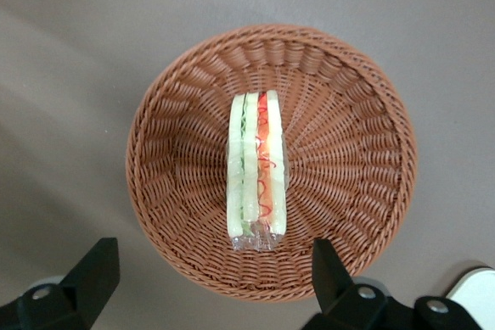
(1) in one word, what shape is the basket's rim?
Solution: round
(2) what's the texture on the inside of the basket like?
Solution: it has a woven, ridged texture.
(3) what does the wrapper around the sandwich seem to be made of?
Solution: it looks like clear plastic.
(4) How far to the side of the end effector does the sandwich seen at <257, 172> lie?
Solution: Right: 26 millimeters.
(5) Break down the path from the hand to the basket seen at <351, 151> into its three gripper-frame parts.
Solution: Right: 134 millimeters, up: 4 millimeters, forward: 206 millimeters.
